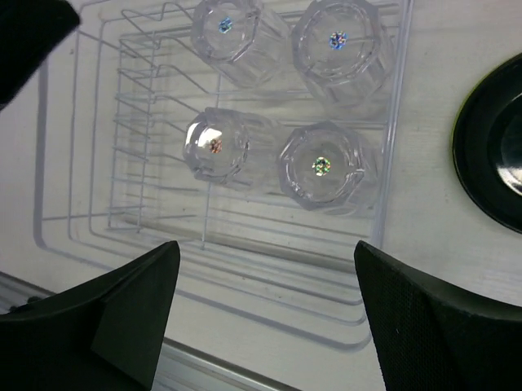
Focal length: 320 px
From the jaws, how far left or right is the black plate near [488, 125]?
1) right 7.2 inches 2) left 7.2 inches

1)

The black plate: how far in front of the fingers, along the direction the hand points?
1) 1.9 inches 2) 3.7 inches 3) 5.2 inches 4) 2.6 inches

3)

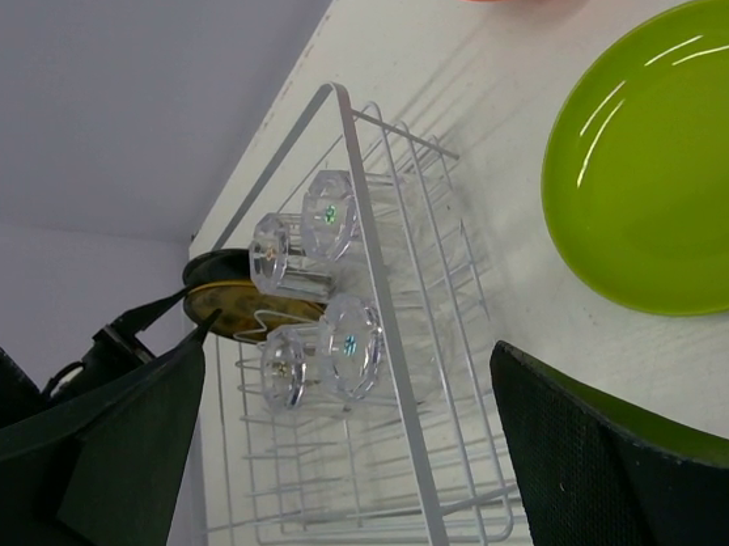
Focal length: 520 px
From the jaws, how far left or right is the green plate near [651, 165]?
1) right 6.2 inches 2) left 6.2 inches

1)

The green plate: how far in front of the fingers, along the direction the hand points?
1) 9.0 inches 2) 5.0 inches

2)

